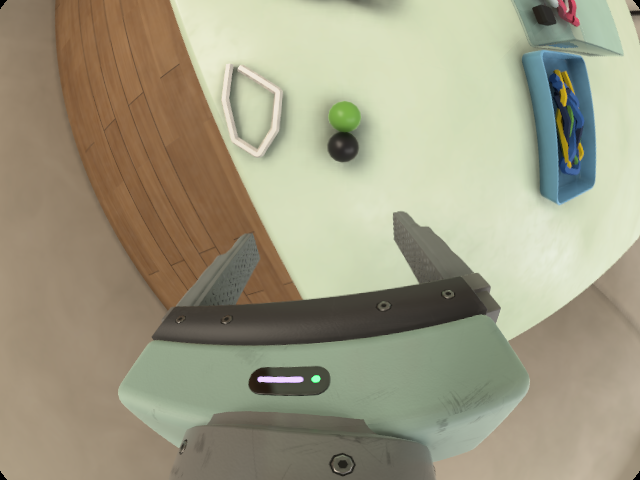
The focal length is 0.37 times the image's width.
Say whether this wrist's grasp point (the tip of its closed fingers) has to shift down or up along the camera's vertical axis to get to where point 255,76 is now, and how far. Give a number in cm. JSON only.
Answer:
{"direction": "up", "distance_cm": 18.1}

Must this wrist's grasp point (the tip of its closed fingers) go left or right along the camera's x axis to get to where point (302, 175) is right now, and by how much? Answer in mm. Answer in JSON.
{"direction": "left", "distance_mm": 24}

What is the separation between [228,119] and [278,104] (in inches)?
2.39

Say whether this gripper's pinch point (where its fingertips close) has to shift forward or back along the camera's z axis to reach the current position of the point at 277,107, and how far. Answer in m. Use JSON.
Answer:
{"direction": "forward", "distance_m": 0.047}

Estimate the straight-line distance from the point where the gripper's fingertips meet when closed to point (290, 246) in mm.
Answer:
144

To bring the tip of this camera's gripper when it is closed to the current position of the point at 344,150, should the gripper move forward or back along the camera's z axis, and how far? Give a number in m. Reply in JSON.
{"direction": "forward", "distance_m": 0.047}

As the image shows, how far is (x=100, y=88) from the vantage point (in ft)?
2.327

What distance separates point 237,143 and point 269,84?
7.8cm

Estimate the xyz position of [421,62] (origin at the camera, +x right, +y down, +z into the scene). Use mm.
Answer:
(122, -213, 211)

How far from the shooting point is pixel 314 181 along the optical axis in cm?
28.3

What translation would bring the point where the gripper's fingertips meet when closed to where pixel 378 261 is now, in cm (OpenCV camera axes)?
(8.1, 3.4, 14.8)

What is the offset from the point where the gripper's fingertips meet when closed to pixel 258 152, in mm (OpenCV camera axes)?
(-74, -98, 71)

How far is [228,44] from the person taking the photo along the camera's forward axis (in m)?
0.202

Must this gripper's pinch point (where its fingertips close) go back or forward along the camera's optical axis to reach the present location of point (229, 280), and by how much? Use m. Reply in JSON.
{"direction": "back", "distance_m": 0.049}

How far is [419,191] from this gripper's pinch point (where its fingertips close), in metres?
0.173

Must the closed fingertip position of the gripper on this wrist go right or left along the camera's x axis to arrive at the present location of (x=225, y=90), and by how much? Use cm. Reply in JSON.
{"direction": "left", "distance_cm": 11.0}

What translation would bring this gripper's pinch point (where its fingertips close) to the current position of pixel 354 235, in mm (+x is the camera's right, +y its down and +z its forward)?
(43, -3, 130)

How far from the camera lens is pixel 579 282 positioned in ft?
1.240

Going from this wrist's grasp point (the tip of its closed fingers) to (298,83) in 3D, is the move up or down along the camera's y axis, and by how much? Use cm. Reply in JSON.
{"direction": "up", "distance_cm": 17.5}

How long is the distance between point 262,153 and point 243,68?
4.21 inches
